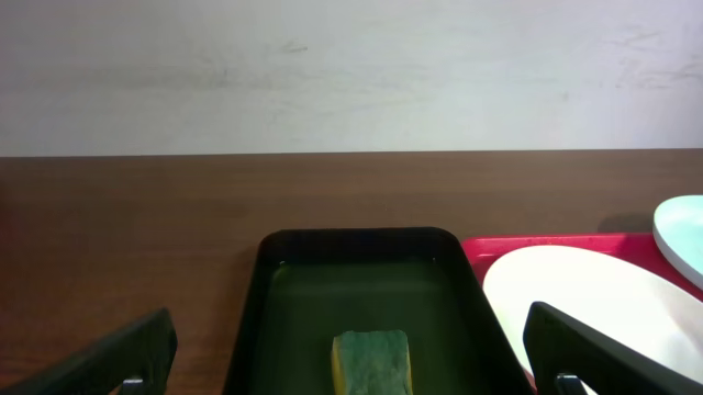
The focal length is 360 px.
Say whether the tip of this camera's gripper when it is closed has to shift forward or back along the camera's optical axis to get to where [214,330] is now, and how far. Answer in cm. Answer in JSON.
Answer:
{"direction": "forward", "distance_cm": 19.9}

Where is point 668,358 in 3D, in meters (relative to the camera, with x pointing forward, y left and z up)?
(0.272, -0.243, -0.123)

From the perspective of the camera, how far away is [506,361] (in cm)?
23.9

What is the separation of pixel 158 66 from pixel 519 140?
61.1 cm

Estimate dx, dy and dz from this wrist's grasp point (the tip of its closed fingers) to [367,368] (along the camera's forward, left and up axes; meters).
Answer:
(0.139, -0.011, -0.078)

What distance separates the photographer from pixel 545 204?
1.572 ft

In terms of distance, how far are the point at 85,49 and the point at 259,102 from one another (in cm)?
26.0

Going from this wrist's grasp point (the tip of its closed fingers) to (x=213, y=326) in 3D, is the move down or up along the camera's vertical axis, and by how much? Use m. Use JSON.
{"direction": "down", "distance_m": 0.074}

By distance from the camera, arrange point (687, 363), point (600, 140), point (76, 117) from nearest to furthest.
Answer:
point (687, 363)
point (76, 117)
point (600, 140)

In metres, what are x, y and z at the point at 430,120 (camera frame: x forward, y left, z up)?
(0.608, -0.132, 0.134)

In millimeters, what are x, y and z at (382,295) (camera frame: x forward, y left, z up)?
(325, -28, -89)

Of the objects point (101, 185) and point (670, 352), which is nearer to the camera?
point (670, 352)

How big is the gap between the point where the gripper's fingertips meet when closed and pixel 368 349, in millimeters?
167

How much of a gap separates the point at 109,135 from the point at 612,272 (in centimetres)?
72.2

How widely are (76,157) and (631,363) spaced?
0.75 meters

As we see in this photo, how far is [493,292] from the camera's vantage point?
0.31 m

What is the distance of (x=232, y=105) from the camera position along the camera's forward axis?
57.7cm

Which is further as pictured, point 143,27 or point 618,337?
point 143,27

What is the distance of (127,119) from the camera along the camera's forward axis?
1.887ft

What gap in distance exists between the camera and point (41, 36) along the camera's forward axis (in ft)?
1.68

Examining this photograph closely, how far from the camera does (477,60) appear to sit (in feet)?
1.85

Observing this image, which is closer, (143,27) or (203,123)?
(143,27)

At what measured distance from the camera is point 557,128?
63.0cm

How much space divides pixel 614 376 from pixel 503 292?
27.4 centimetres

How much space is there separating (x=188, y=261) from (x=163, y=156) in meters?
0.31

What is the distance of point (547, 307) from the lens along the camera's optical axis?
0.287ft

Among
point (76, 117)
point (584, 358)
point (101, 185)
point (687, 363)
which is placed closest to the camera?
point (584, 358)
